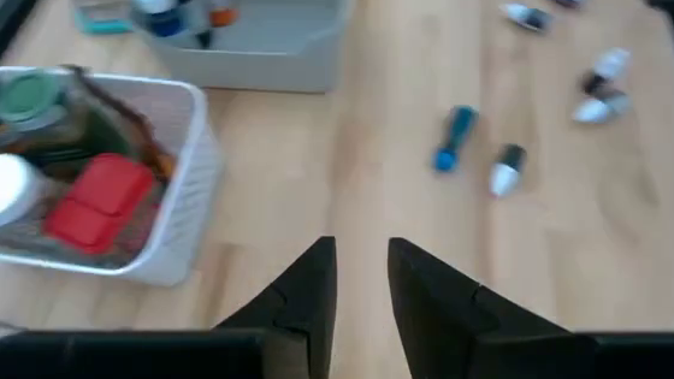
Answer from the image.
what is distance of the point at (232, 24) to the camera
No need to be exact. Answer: 0.43m from the camera.
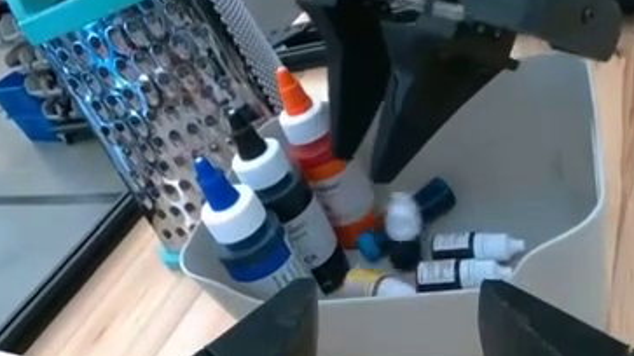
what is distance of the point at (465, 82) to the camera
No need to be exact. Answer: 0.25m from the camera.
